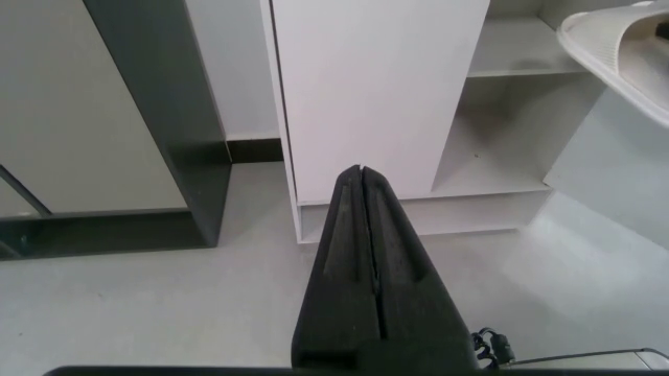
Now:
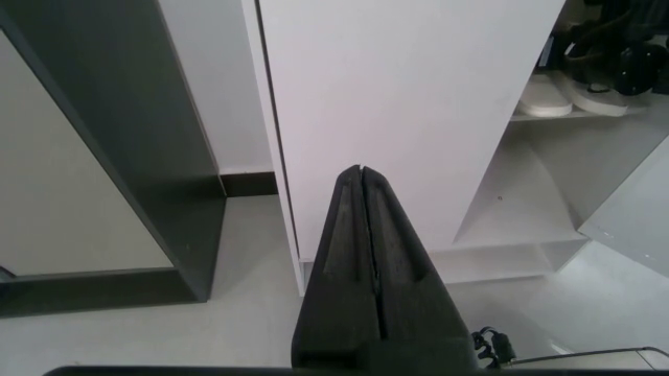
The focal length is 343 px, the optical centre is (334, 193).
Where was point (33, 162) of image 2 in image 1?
[80, 99]
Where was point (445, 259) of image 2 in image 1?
[426, 209]
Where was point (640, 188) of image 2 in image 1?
[588, 135]
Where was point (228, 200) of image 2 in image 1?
[233, 165]
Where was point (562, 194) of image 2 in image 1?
[531, 152]
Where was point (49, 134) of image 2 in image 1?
[95, 73]
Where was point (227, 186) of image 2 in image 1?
[233, 152]
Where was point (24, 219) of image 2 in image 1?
[66, 155]
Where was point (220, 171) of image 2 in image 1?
[226, 137]
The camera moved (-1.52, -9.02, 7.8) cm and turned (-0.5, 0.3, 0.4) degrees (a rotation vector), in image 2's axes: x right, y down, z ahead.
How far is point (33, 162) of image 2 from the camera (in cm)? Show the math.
Match in image 1: (80, 99)
Lens distortion: small
Without the rotation = (80, 99) rotated by (0.5, -0.3, -0.4) degrees = (76, 97)
Shift in y = 97 - 162 = -65 px
Pixels from centre = 97 - 193 = -96 px
Depth = (focal length × move down - pixels from centre × move ahead) / shift = (343 × (-9.02) - (-96) × 7.8) / (-65) = (-3093.86 - (-748.8)) / (-65) = -2345.06 / (-65) = 36.1 cm
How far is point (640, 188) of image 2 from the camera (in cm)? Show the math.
Match in image 1: (588, 135)
Lens distortion: small
Without the rotation = (588, 135) rotated by (0.5, -0.3, -0.4) degrees = (585, 130)
Shift in y = 130 - 188 = -58 px
Pixels from centre = 130 - 193 = -63 px
Depth = (focal length × move down - pixels from centre × move ahead) / shift = (343 × (-9.02) - (-63) × 7.8) / (-58) = (-3093.86 - (-491.4)) / (-58) = -2602.46 / (-58) = 44.9 cm
